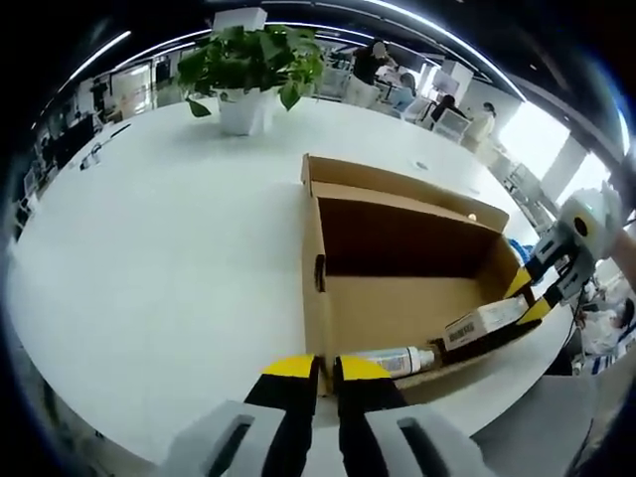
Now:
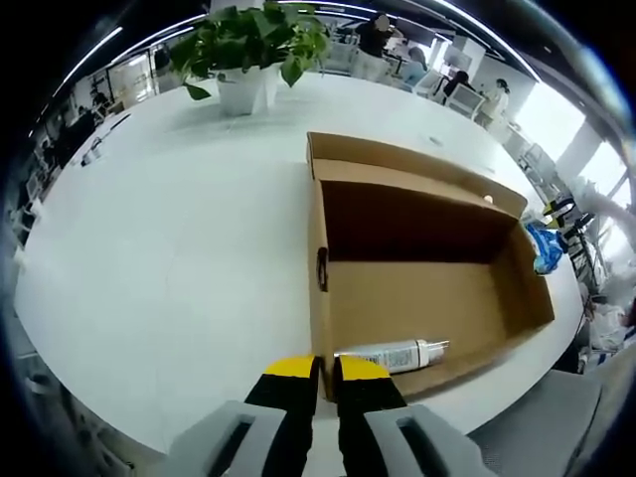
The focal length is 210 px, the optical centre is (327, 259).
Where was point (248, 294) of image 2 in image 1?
[245, 304]
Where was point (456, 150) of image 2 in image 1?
[442, 173]
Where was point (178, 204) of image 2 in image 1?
[177, 215]
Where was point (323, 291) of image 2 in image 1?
[322, 292]
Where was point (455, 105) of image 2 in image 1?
[442, 130]
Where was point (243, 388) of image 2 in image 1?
[238, 395]
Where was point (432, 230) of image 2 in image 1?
[419, 245]
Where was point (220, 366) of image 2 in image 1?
[214, 373]
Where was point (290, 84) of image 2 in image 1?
[288, 108]
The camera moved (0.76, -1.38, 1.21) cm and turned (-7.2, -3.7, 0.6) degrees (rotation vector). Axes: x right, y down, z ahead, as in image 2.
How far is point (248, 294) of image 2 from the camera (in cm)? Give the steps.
Match in image 1: (245, 304)
Lens distortion: too large to triangulate
Depth by eye ≈ 19.7 cm
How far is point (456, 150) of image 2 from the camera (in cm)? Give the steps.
Match in image 1: (442, 173)
Lens distortion: too large to triangulate
Depth by eye ≈ 45.2 cm
